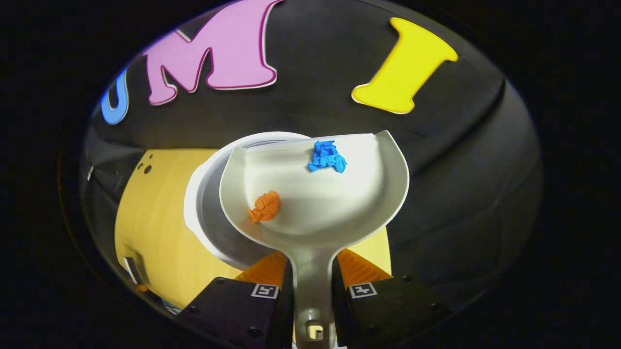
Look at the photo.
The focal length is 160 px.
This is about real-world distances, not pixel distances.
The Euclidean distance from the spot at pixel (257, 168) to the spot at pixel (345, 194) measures 112 mm.
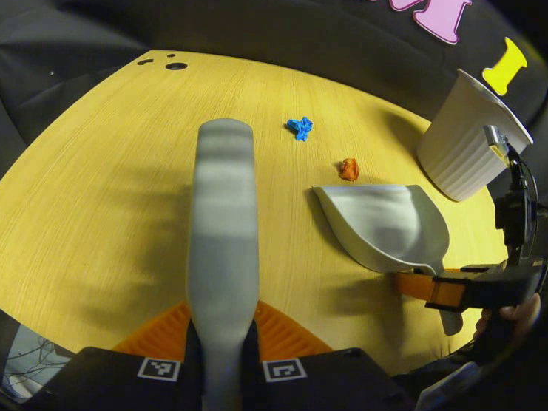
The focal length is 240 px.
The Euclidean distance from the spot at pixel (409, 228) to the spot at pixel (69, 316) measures 455 mm.
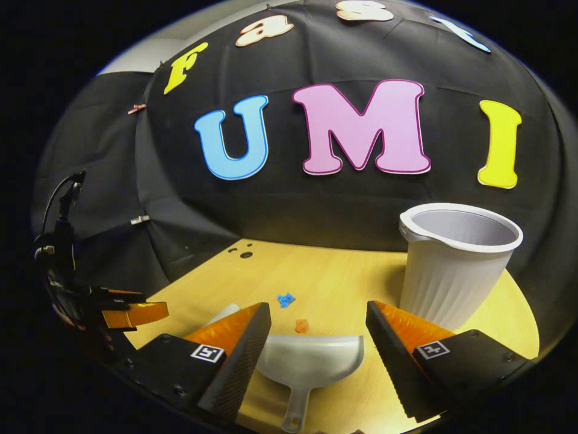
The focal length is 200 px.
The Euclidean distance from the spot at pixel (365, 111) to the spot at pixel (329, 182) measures 262 mm.
